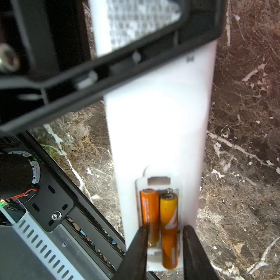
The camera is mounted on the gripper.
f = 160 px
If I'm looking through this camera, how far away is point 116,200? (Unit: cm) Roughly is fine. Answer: 27 cm
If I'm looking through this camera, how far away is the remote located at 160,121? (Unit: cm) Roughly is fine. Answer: 7 cm
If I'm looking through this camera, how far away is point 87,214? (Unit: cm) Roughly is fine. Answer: 28 cm
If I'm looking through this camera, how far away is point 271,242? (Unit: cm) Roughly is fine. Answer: 21 cm
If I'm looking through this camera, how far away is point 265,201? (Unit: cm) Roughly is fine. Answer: 21 cm
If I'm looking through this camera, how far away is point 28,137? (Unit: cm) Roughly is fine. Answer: 31 cm
